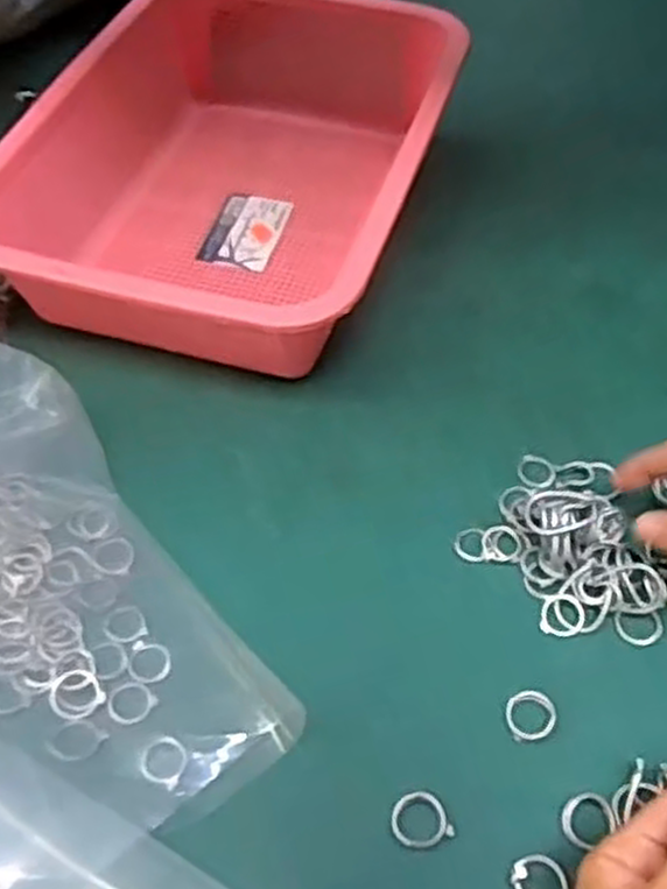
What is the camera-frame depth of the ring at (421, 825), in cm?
36.1
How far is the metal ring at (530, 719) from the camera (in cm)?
38.7
